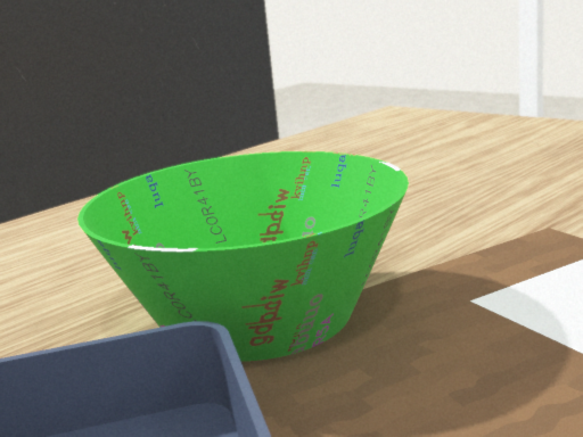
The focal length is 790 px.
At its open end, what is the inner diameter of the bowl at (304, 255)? 12.8cm
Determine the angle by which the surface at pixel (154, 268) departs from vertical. 25 degrees
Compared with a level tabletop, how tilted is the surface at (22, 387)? 90 degrees
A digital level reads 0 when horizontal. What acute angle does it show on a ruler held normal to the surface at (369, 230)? 25 degrees
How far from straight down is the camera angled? 72 degrees
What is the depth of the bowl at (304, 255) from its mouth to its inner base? 5.1cm
